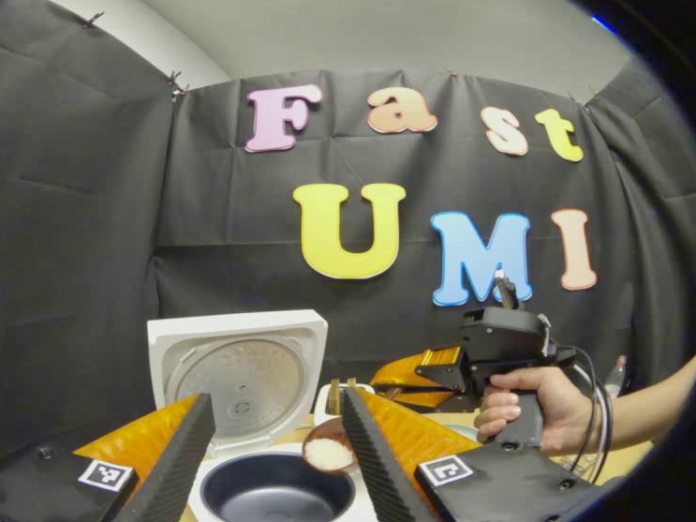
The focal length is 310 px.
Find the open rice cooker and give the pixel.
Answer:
(274, 495)

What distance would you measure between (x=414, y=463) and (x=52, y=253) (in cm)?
83.6

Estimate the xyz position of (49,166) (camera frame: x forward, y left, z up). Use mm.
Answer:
(431, 727, 291)

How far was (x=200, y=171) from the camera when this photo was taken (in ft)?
3.08

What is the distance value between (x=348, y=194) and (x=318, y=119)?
0.36 meters

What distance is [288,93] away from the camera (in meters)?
0.99

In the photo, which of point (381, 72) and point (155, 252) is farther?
point (381, 72)

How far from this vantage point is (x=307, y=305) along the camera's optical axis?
0.89 metres

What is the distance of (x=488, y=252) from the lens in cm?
89.8

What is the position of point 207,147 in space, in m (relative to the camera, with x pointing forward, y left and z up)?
(0.954, 0.500, 0.492)

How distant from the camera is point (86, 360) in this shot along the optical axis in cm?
53.0

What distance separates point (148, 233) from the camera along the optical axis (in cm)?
83.9

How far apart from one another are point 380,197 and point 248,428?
79.1 centimetres

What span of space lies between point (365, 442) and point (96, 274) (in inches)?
33.94

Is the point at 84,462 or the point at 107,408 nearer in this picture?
the point at 84,462

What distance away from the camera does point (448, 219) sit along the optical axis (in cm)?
91.1

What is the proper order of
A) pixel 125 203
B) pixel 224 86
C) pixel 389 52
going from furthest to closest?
pixel 389 52
pixel 224 86
pixel 125 203

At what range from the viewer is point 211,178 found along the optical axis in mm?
936
